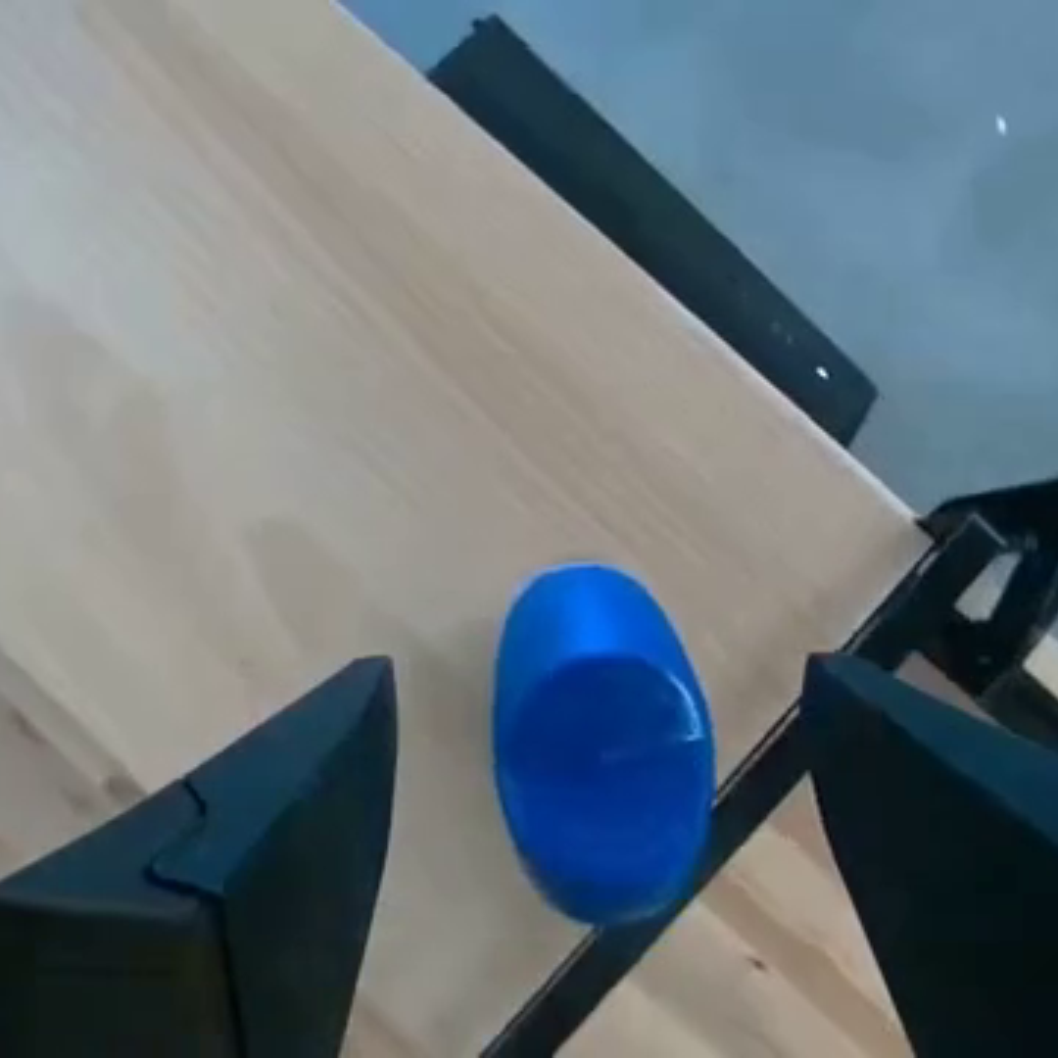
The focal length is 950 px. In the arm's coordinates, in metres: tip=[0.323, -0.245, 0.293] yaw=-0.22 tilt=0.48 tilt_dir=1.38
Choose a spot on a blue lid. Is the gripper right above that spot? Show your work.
Blue lid: pixel (601, 709)
Going straight down, the gripper lands at: (587, 678)
Offset right in the image ≈ 0.003 m
Offset up in the image ≈ -0.005 m
Image right, in the arm's axes = (cos(yaw), sin(yaw)) = (cos(-0.22), sin(-0.22)) = (0.976, -0.218)
Image up, in the arm's axes = (-sin(yaw), cos(yaw)) = (0.218, 0.976)
Move = offset right * image right + offset up * image up = 0.003 * (0.976, -0.218) + (-0.005) * (0.218, 0.976) = (0.002, -0.006) m
Target = tip + move = (0.323, -0.245) + (0.002, -0.006) = (0.325, -0.251) m
Length of the move = sqrt(0.002^2 + (-0.006)^2) = 0.006 m
Lined up (within 0.02 m)? 0.006 < 0.02, so yes
